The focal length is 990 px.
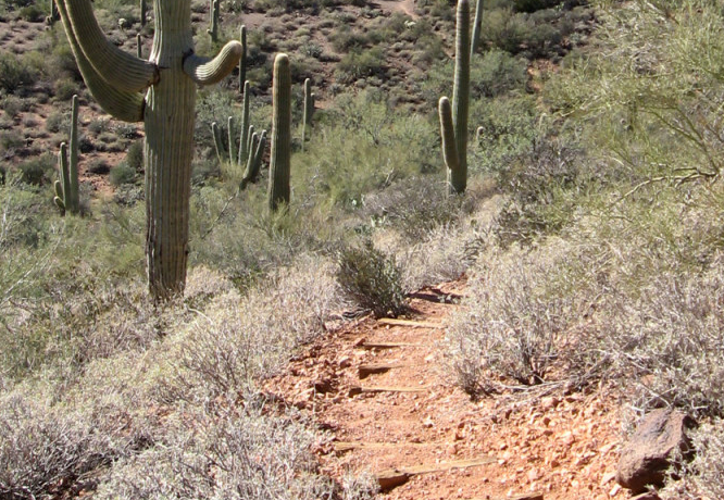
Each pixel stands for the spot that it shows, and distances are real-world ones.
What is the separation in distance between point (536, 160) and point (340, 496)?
8336 millimetres

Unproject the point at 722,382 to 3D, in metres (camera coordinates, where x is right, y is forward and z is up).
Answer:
(1.56, 4.21, -0.57)

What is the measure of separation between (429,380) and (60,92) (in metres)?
26.4

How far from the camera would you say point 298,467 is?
440 centimetres

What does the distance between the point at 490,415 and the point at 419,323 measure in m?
2.47

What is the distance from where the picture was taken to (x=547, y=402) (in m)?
5.21

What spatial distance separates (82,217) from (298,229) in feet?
25.3

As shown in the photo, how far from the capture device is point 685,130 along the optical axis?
684cm

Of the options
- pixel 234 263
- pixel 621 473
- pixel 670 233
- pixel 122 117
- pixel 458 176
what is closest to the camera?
pixel 621 473

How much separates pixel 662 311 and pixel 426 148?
18497mm

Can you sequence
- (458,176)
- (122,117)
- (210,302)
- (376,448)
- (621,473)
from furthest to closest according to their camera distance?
1. (458,176)
2. (122,117)
3. (210,302)
4. (376,448)
5. (621,473)

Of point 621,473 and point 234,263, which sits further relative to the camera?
point 234,263

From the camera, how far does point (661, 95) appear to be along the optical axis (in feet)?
22.8

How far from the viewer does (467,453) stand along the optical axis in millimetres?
4926

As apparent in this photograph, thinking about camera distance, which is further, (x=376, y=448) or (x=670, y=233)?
(x=670, y=233)

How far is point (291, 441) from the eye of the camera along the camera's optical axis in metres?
4.36

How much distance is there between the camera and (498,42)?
31644mm

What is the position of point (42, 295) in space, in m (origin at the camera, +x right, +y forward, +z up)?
(-2.80, 8.88, -0.39)

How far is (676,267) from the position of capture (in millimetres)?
5414

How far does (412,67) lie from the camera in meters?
32.2

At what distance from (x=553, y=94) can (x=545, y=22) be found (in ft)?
81.2

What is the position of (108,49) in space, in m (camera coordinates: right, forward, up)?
(-2.33, 9.15, 1.84)

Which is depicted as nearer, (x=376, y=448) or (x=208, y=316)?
(x=376, y=448)
